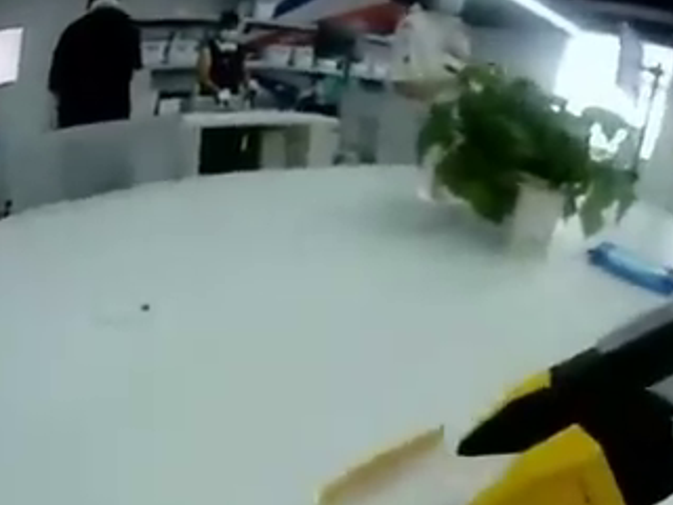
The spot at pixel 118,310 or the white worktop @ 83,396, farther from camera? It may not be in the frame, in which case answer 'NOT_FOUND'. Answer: the spot at pixel 118,310
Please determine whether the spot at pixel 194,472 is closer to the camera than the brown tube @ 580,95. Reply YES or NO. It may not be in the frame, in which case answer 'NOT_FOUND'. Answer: NOT_FOUND
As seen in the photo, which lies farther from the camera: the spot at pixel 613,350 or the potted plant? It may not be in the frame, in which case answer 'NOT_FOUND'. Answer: the potted plant
